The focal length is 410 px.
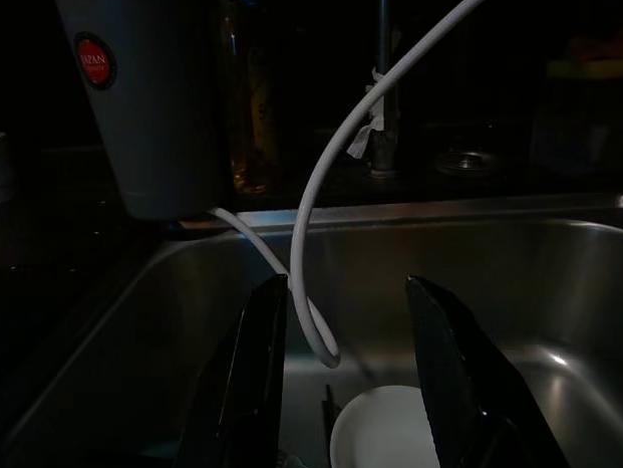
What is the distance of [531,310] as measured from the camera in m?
0.46

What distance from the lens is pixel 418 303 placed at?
0.10 m

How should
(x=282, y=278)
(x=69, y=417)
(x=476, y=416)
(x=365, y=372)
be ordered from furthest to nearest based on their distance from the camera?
(x=365, y=372) → (x=69, y=417) → (x=282, y=278) → (x=476, y=416)

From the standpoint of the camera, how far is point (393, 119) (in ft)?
1.44

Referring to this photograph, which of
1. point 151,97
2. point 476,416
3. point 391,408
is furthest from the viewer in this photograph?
point 391,408

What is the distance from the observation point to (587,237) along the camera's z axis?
0.42m

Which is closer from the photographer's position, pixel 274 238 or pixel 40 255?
pixel 40 255

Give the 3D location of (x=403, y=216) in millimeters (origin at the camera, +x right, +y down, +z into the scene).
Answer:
(103, -20, 453)

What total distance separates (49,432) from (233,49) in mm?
361

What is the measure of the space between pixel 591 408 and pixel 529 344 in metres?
0.08

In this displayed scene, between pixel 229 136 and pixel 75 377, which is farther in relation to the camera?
pixel 229 136

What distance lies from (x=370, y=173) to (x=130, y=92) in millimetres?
278

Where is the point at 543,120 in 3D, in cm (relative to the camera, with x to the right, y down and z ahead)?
(27.2, -13.4, 47.1)

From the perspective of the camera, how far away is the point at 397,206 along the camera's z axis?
45.9 cm

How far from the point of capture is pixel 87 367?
30.6cm

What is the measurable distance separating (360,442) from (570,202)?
343 mm

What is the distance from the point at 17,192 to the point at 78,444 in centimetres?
40.1

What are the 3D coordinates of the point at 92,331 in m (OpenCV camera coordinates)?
(-0.172, 0.077, 0.320)

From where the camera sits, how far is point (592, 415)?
1.351 ft

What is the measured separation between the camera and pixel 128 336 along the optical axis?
1.191ft

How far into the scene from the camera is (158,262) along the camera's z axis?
422 millimetres

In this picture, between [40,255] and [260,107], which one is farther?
[260,107]

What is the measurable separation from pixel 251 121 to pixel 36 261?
0.25m
